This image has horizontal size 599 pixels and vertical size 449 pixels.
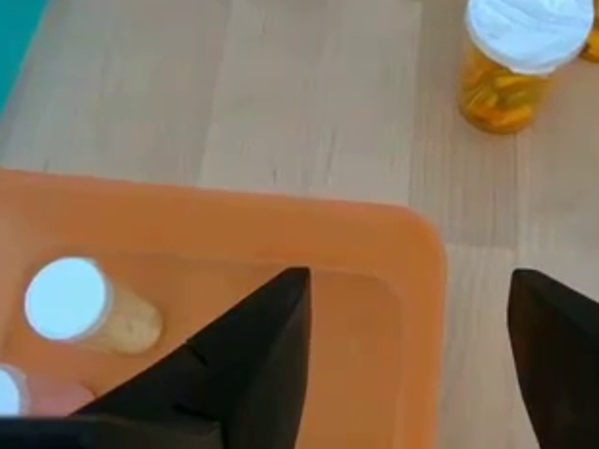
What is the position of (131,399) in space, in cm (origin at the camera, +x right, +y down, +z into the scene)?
(-1.7, 1.8, 6.5)

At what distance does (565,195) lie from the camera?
266 mm

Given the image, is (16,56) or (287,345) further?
(16,56)

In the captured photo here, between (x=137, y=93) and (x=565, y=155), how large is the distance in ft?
0.666

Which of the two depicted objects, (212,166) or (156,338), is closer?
(156,338)

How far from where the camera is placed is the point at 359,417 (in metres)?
0.248

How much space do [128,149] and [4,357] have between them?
0.338 feet

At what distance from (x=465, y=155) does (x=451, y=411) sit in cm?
11.1

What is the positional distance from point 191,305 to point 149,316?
0.062 ft

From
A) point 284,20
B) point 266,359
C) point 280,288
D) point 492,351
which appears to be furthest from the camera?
point 284,20

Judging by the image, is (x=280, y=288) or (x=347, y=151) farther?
(x=347, y=151)

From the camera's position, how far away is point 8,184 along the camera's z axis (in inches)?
9.09

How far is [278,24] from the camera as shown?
1.015ft

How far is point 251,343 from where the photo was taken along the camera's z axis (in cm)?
7.8

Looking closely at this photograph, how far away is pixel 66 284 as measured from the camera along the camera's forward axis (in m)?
0.209

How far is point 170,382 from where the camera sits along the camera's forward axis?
69 mm

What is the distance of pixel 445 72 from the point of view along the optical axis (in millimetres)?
291

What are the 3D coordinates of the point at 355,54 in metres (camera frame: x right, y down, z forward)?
(0.028, -0.083, 0.299)

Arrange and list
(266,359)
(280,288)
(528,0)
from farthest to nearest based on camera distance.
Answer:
(528,0)
(280,288)
(266,359)

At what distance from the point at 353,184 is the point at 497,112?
70 millimetres

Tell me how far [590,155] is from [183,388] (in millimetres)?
253

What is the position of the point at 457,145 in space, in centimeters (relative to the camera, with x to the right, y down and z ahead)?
(7.3, -3.6, 27.9)

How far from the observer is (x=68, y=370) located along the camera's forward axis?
0.875 ft
